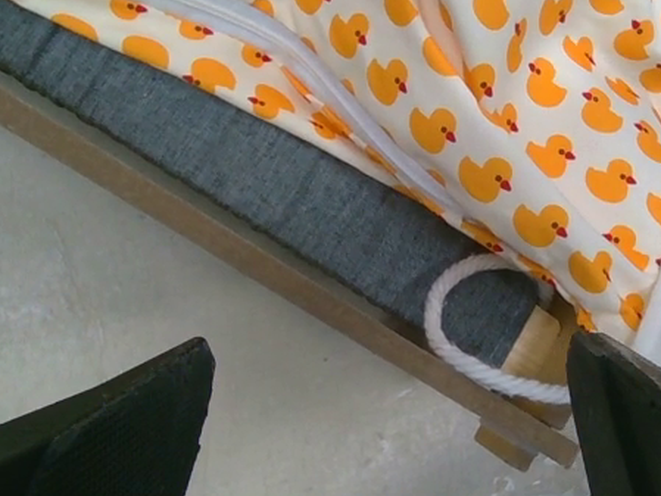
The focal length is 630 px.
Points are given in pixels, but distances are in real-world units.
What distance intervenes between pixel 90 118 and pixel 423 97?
0.360 feet

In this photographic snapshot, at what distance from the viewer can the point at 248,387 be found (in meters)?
0.306

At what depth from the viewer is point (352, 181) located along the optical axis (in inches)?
9.13

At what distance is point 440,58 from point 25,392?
0.741ft

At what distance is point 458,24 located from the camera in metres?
0.181

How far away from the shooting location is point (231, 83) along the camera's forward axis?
0.720 feet

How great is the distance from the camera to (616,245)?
0.196m

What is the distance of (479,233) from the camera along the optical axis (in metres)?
0.220

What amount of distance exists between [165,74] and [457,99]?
99 mm

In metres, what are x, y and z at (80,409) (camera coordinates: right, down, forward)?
(-0.037, 0.024, 0.102)

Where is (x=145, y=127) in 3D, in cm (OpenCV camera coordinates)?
(-6.1, -4.0, 22.3)

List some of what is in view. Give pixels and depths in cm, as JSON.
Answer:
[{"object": "wooden rail", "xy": [183, 217], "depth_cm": 19.6}]

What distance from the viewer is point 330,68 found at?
213 millimetres

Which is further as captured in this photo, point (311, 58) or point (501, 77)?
point (311, 58)

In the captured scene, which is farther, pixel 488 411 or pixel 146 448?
pixel 488 411

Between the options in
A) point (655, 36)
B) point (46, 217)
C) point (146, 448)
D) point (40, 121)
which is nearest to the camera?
point (146, 448)

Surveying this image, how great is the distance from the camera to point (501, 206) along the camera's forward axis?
198 mm

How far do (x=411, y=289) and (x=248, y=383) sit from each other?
10.9 centimetres
